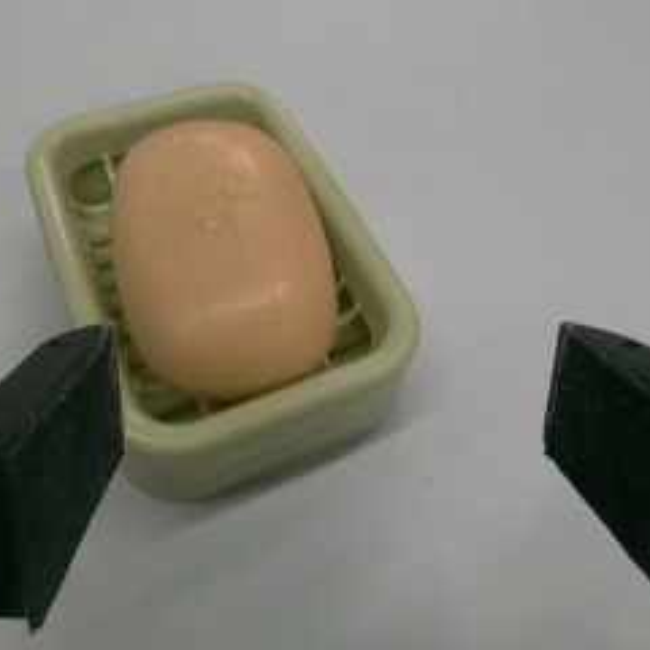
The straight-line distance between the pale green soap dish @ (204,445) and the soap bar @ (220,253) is 4.7 centimeters.
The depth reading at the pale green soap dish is 13.4 centimeters.
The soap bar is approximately 5.5 centimeters in width.
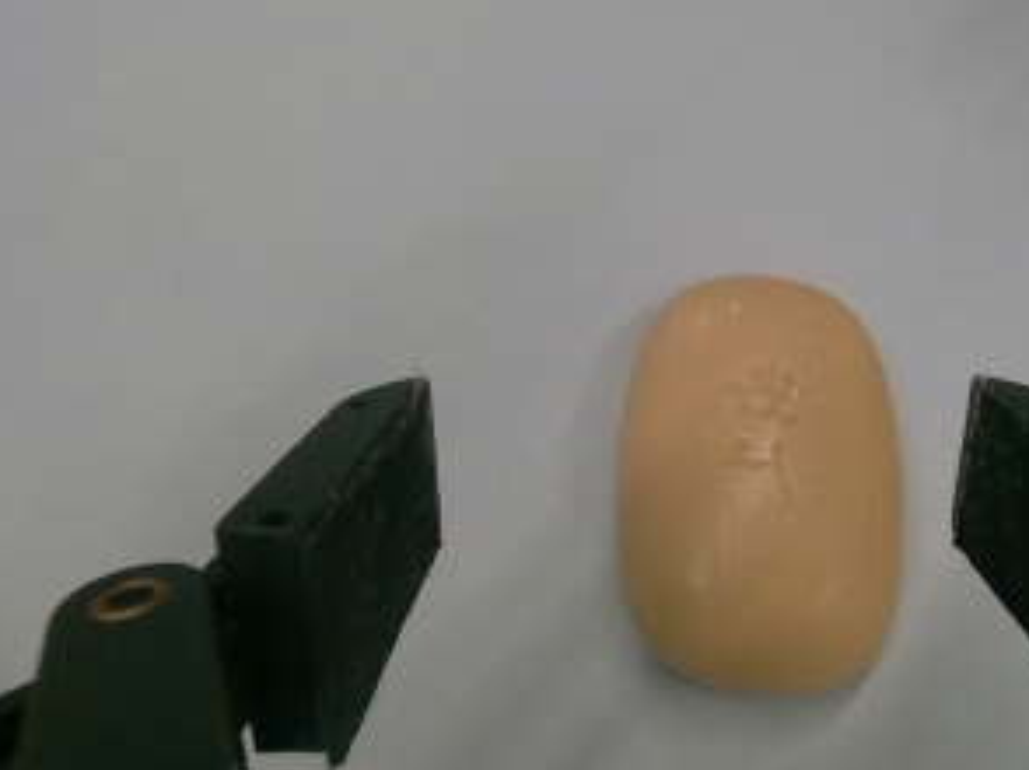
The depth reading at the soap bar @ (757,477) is 14.5 centimeters.
